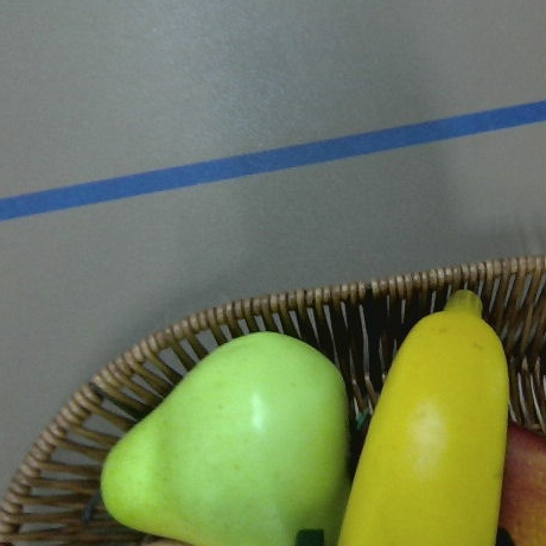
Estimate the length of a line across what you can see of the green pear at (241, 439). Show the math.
Real size: about 8.2 cm
Endpoints: (121, 439), (347, 439)
Size in pixels = 347 - 121 = 226 px
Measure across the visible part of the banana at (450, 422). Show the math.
Real size: about 3.8 cm
Endpoints: (373, 414), (506, 428)
Size in pixels = sqrt((506 - 373)^2 + (428 - 414)^2) = 134 px
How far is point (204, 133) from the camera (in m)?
0.27
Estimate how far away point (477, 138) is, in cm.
27.5
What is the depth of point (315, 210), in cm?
26.5
